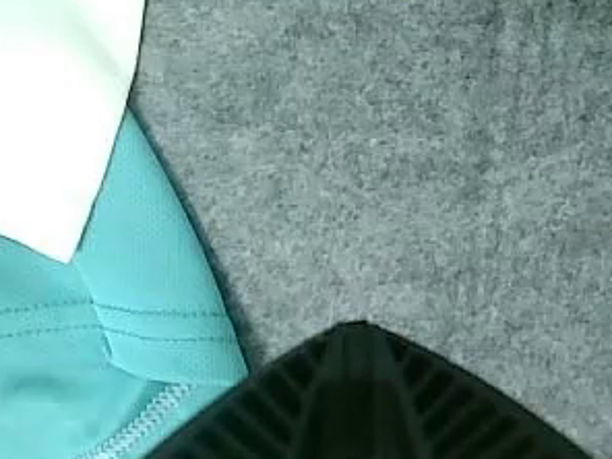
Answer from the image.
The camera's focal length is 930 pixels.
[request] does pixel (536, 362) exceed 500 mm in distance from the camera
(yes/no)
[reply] No
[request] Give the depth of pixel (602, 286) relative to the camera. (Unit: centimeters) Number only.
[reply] 23.0
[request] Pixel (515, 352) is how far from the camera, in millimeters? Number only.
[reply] 239
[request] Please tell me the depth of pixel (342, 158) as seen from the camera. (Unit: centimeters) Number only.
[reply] 23.5
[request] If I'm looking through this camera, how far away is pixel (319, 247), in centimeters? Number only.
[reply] 24.3
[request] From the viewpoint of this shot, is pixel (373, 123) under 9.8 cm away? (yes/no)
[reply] No
